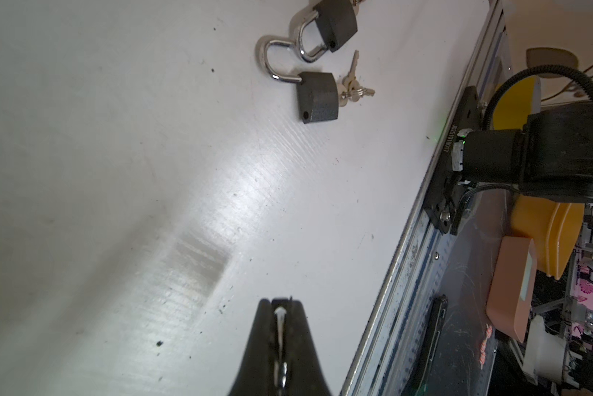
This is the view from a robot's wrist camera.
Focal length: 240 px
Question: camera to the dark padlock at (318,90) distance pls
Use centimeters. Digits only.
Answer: 16.5

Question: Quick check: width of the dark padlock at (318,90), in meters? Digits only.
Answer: 0.031

